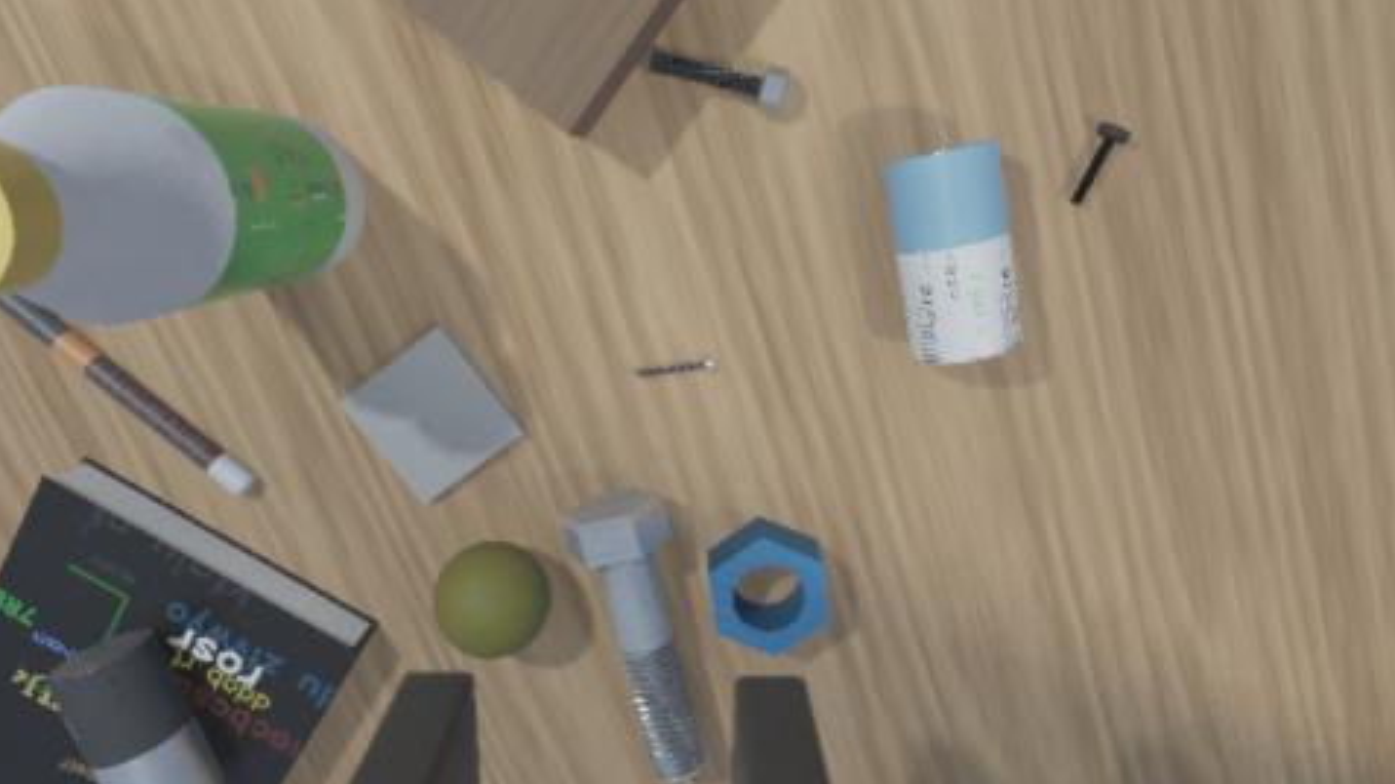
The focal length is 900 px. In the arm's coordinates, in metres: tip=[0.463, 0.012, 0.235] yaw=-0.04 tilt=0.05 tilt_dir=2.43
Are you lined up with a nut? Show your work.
Nut: at (767, 615)
Spot straight below the gripper: (661, 435)
Offset right in the image ≈ 0.039 m
Offset up in the image ≈ -0.063 m
Image right, in the arm's axes = (cos(yaw), sin(yaw)) = (cos(-0.04), sin(-0.04)) = (0.999, -0.040)
Image up, in the arm's axes = (-sin(yaw), cos(yaw)) = (0.040, 0.999)
Move = offset right × image right + offset up × image up = 0.039 × (0.999, -0.040) + (-0.063) × (0.040, 0.999) = (0.036, -0.064) m
Target = tip + move = (0.463, 0.012) + (0.036, -0.064) = (0.499, -0.052) m
Distance to move = √(0.036² + (-0.064)²) = 0.073 m
Lined up (within 0.02 m)? 0.073 ≥ 0.02, so no
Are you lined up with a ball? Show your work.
Ball: at (492, 601)
Spot straight below the gripper: (661, 435)
Offset right in the image ≈ -0.052 m
Offset up in the image ≈ -0.045 m
Image right, in the arm's axes = (cos(yaw), sin(yaw)) = (cos(-0.04), sin(-0.04)) = (0.999, -0.040)
Image up, in the arm's axes = (-sin(yaw), cos(yaw)) = (0.040, 0.999)
Move = offset right × image right + offset up × image up = -0.052 × (0.999, -0.040) + (-0.045) × (0.040, 0.999) = (-0.054, -0.043) m
Target = tip + move = (0.463, 0.012) + (-0.054, -0.043) = (0.409, -0.031) m
Distance to move = √((-0.054)² + (-0.043)²) = 0.069 m
Lined up (within 0.02 m)? 0.069 ≥ 0.02, so no
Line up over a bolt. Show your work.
Bolt: at (682, 367)
Spot straight below the gripper: (661, 435)
Offset right in the image ≈ 0.007 m
Offset up in the image ≈ 0.025 m
Image right, in the arm's axes = (cos(yaw), sin(yaw)) = (cos(-0.04), sin(-0.04)) = (0.999, -0.040)
Image up, in the arm's axes = (-sin(yaw), cos(yaw)) = (0.040, 0.999)
Move = offset right × image right + offset up × image up = 0.007 × (0.999, -0.040) + 0.025 × (0.040, 0.999) = (0.008, 0.025) m
Target = tip + move = (0.463, 0.012) + (0.008, 0.025) = (0.471, 0.037) m
Distance to move = √(0.008² + 0.025²) = 0.026 m
Already lined up (within 0.02 m)? 0.026 ≥ 0.02, so no
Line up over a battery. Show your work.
Battery: at (954, 253)
Spot straight below the gripper: (661, 435)
Offset right in the image ≈ 0.084 m
Offset up in the image ≈ 0.066 m
Image right, in the arm's axes = (cos(yaw), sin(yaw)) = (cos(-0.04), sin(-0.04)) = (0.999, -0.040)
Image up, in the arm's axes = (-sin(yaw), cos(yaw)) = (0.040, 0.999)
Move = offset right × image right + offset up × image up = 0.084 × (0.999, -0.040) + 0.066 × (0.040, 0.999) = (0.087, 0.063) m
Target = tip + move = (0.463, 0.012) + (0.087, 0.063) = (0.550, 0.075) m
Distance to move = √(0.087² + 0.063²) = 0.107 m
Already lined up (within 0.02 m)? 0.107 ≥ 0.02, so no
